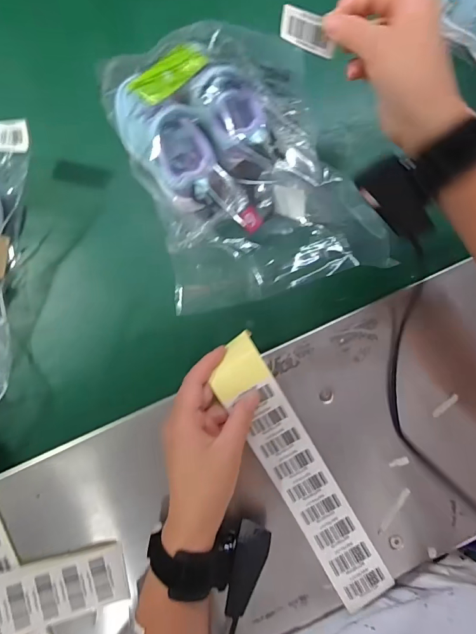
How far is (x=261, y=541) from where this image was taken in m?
0.336

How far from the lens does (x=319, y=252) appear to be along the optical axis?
30.0 centimetres

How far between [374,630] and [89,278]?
43.4 centimetres

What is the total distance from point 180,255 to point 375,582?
0.353 metres

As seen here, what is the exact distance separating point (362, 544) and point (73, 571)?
268 mm

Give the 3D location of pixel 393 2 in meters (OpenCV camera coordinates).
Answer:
(0.119, -0.241, 0.295)

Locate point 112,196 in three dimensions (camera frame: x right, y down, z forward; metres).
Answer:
(-0.136, -0.132, 0.420)

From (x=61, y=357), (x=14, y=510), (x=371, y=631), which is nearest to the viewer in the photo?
(x=371, y=631)

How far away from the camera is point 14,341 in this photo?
409mm

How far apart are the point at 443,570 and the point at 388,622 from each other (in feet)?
0.390

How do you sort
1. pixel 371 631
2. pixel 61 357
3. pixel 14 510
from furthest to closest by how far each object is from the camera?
pixel 14 510
pixel 61 357
pixel 371 631

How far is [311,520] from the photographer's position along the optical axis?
365mm

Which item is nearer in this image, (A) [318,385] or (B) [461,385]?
(A) [318,385]

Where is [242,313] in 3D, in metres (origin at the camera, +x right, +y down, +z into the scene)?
(0.004, -0.004, 0.414)

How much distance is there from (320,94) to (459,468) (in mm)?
455

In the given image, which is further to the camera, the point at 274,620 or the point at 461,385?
the point at 461,385

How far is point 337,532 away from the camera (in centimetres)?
36.3

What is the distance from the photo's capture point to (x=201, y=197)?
377 millimetres

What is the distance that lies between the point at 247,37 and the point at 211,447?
45.5cm

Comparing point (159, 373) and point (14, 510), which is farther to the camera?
point (14, 510)

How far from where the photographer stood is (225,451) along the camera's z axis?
1.041 feet

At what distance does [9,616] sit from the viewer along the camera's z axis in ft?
1.146

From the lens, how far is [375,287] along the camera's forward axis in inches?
15.10
